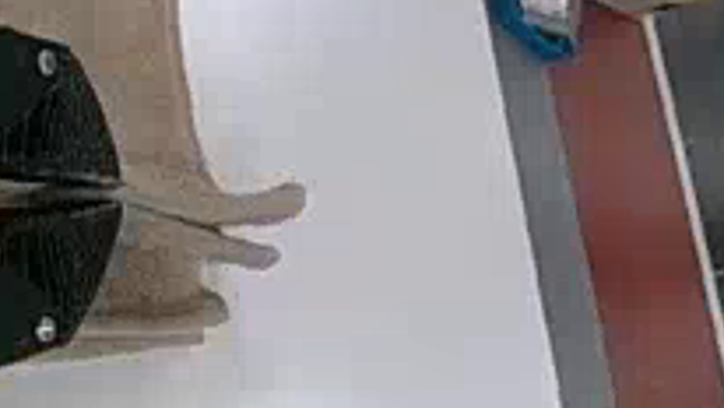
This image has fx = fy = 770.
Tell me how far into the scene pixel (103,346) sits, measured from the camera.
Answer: ~260 mm
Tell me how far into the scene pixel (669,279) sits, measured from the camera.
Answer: ~2558 mm
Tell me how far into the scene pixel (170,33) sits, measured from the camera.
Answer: ~325 mm
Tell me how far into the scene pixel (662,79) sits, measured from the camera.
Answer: ~2950 mm
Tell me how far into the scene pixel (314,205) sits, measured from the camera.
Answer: ~361 mm
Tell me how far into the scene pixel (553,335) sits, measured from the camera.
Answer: ~1963 mm
